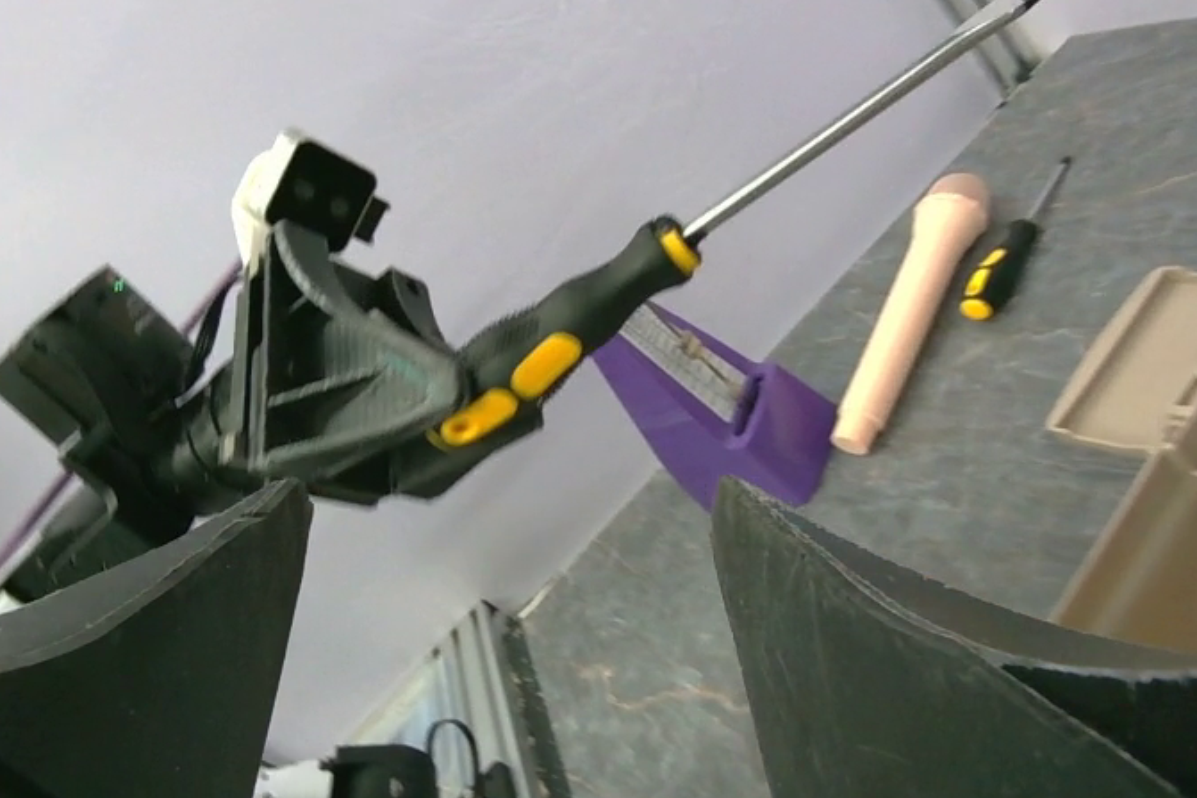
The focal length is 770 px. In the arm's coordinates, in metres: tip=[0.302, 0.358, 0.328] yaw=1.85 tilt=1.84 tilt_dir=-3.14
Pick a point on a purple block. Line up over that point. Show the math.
Purple block: at (767, 448)
Going straight down, the gripper lands: below the image
Error right in the image ≈ -0.015 m
Error up in the image ≈ 0.332 m
Image right, in the arm's axes = (cos(yaw), sin(yaw)) = (cos(1.85), sin(1.85)) = (-0.276, 0.961)
Image up, in the arm's axes = (-sin(yaw), cos(yaw)) = (-0.961, -0.276)
Move = error right × image right + error up × image up = -0.015 × (-0.276, 0.961) + 0.332 × (-0.961, -0.276) = (-0.315, -0.106) m
Target = tip + move = (0.302, 0.358) + (-0.315, -0.106) = (-0.013, 0.252) m
Distance to move = √((-0.315)² + (-0.106)²) = 0.332 m
Lined up before moving (within 0.02 m)? 0.332 ≥ 0.02, so no
